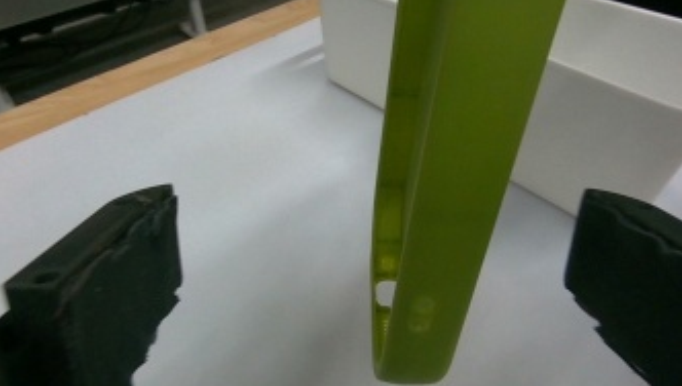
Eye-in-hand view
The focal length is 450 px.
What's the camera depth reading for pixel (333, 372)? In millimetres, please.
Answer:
214 mm.
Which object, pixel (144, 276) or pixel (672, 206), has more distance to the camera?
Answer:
That would be pixel (672, 206).
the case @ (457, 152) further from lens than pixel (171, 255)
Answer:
no
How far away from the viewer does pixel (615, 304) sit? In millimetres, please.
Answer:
Maybe 82 mm.
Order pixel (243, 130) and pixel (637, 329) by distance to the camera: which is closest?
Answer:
Pixel (637, 329) is in front.
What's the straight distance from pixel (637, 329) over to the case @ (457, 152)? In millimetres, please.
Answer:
Close to 47 mm.
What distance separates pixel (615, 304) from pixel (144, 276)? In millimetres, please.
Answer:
They're about 85 mm apart.
